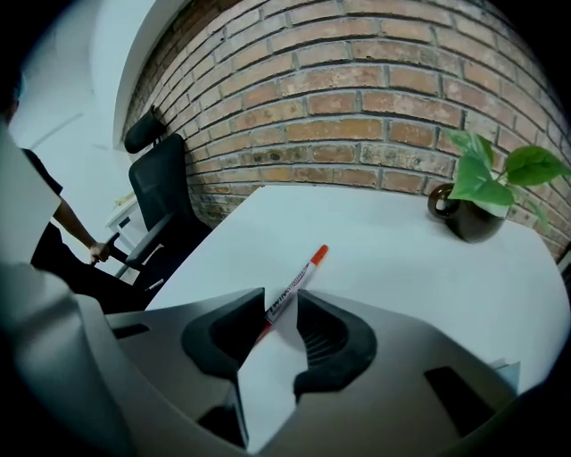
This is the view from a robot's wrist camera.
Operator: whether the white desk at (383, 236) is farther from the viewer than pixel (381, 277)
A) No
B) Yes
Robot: B)
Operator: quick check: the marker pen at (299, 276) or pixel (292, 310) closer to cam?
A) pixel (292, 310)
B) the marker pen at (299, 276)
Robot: A)
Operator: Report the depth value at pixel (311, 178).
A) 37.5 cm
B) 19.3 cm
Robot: A)
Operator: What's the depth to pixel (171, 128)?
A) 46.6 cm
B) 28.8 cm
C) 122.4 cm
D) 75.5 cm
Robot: A)
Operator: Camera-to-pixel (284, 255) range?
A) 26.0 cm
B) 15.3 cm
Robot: B)
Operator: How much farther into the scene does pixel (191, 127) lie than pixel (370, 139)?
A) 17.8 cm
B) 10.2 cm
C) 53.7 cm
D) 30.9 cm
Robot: A)
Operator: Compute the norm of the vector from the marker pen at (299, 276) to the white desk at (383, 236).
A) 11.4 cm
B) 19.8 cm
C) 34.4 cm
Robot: A)
